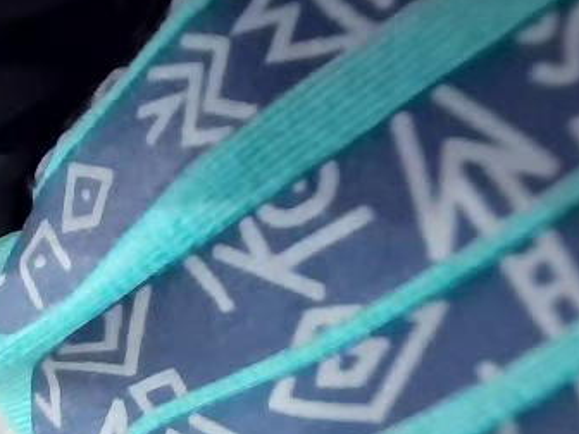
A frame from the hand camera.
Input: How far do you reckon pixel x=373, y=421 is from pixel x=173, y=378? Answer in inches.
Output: 0.9 inches
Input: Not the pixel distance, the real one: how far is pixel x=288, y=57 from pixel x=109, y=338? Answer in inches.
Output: 1.5 inches
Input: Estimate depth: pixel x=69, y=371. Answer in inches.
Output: 2.5 inches
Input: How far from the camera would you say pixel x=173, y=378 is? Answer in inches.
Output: 2.4 inches
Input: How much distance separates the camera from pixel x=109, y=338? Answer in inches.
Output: 2.4 inches
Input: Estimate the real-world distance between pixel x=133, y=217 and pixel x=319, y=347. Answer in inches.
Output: 1.0 inches
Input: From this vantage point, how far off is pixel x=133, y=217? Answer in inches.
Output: 2.3 inches
